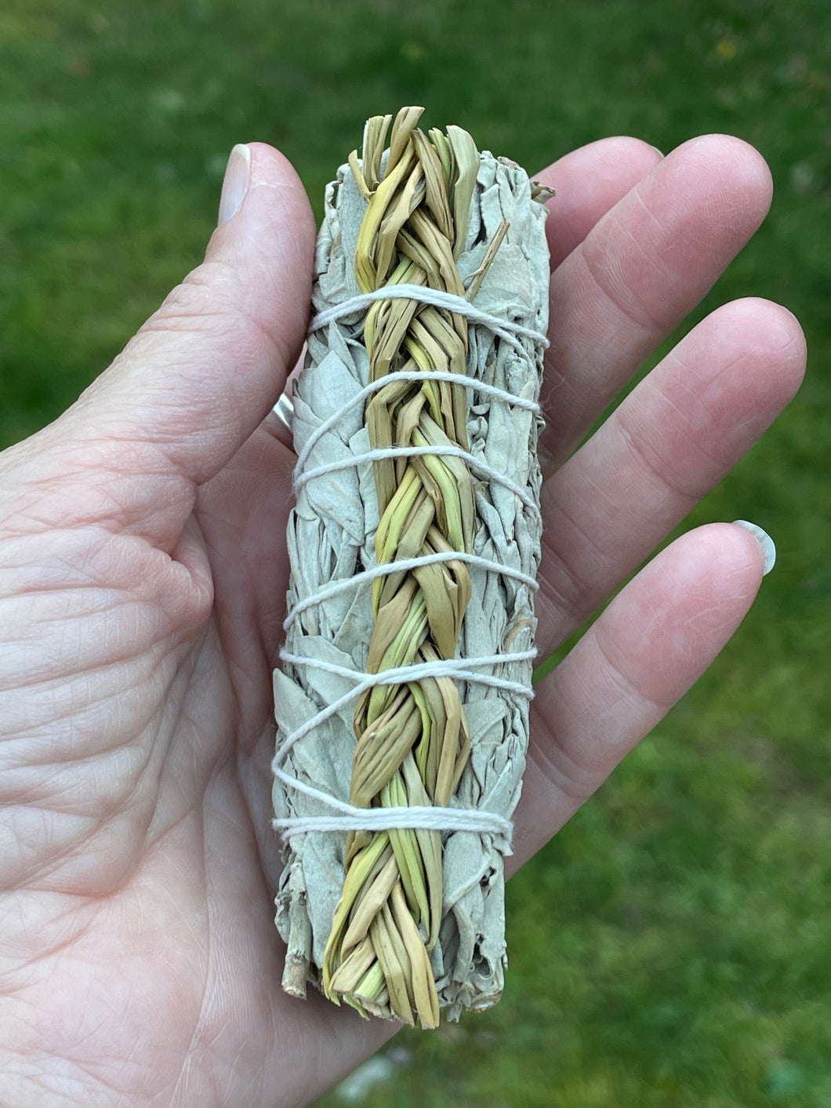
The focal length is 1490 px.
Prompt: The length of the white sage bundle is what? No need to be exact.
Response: 11 cm.

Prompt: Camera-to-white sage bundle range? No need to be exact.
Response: 18 cm.

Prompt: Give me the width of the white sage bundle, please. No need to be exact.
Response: 3 cm.

